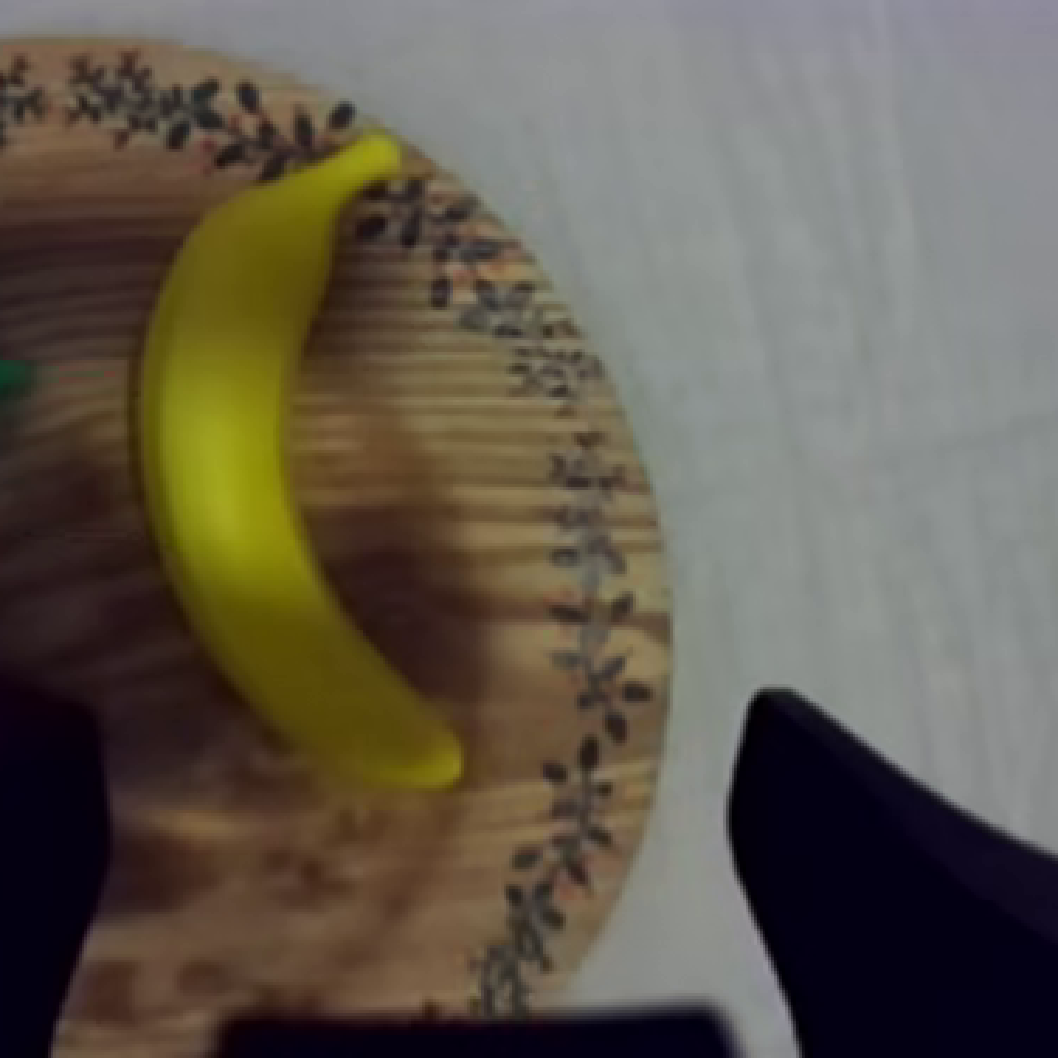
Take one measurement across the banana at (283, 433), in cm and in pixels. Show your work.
Actual size ≈ 13.7 cm
Opposite edges: (258, 187), (317, 757)
Size in pixels = √((317 − 258)² + (757 − 187)²) = 573 px
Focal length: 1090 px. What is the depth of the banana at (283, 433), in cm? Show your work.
Depth = focal length × actual size ÷ size in pixels = 1090 × 13.7 ÷ 573 = 26.1 cm
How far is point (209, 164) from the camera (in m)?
0.261
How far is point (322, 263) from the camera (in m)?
0.248
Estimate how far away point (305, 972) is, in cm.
28.3
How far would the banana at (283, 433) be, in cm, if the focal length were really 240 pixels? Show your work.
Depth = focal length × actual size ÷ size in pixels = 240 × 13.7 ÷ 573 = 5.7 cm
